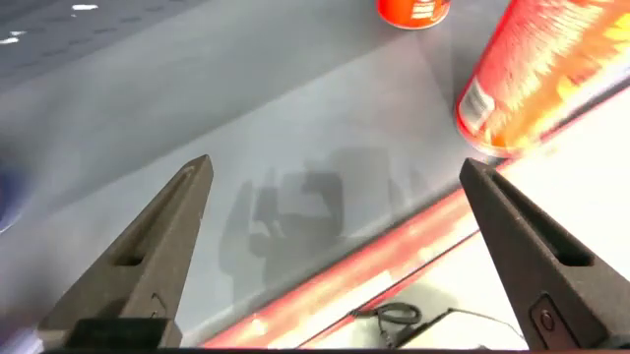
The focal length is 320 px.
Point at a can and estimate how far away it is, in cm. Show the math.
Location: (411, 16)
Opposite edges: (380, 14), (446, 14)
Size in pixels = 446 - 380 = 66 px
Actual size ≈ 6.0 cm
Distance = focal length * actual size / size in pixels = 320 * 6.0 / 66 = 29.1 cm
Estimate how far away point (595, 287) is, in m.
0.069
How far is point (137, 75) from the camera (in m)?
0.304
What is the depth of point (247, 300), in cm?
21.1
